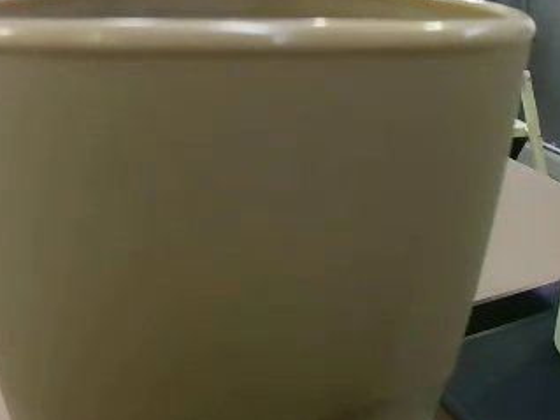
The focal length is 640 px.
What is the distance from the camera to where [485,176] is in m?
0.066

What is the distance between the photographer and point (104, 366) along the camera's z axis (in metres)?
0.063

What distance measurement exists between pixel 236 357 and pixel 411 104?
2.9cm

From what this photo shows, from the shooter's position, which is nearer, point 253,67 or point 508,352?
point 253,67

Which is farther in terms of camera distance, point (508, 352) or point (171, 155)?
point (508, 352)

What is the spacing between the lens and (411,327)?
0.069 m

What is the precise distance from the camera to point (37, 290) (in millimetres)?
60

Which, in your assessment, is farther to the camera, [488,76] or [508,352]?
[508,352]

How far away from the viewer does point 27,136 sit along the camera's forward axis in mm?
52

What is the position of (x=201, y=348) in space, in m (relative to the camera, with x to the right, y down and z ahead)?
(-0.008, 0.014, 0.061)

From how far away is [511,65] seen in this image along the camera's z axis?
61 mm

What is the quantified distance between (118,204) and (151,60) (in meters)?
0.013

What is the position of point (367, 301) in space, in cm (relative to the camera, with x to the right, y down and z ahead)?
(0.9, 0.9, 6.3)

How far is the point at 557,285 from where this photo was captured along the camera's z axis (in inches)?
15.11

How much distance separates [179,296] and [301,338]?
0.51 inches

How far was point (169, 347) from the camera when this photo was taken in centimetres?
6.1

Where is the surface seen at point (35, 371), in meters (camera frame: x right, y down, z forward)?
(-0.028, 0.019, 0.067)

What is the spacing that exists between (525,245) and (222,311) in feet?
1.457

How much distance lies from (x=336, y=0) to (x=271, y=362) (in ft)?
0.217

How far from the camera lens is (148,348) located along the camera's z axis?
0.061 metres

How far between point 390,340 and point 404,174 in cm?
2.0
